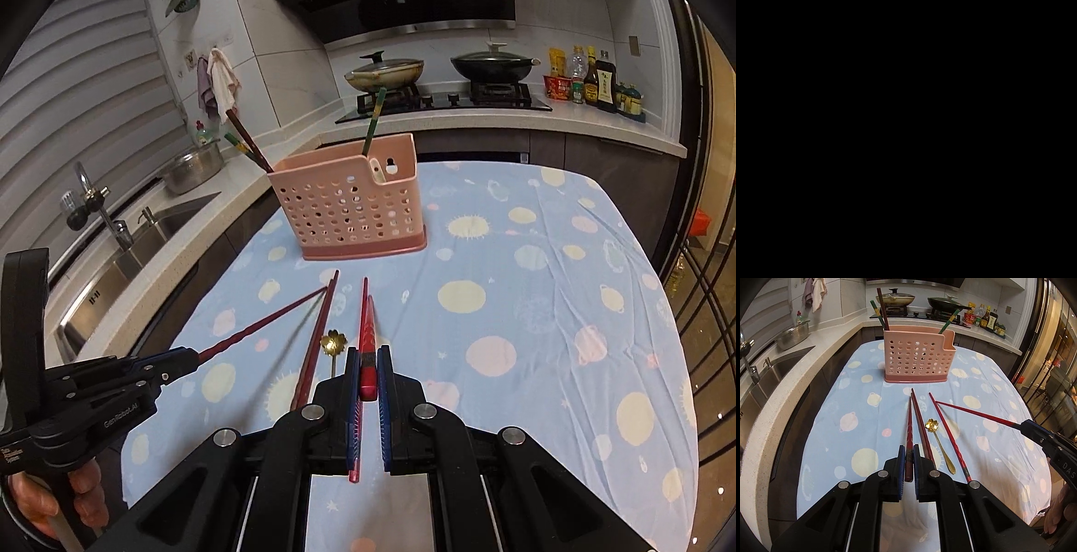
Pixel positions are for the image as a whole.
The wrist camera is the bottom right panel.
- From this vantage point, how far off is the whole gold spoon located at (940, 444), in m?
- 0.245 metres
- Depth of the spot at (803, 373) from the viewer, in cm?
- 26.7 centimetres
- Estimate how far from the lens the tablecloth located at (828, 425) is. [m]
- 0.245 metres
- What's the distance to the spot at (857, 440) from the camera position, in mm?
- 233 millimetres
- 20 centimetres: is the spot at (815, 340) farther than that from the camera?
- Yes
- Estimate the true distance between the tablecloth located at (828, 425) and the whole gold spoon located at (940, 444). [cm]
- 24.0 centimetres
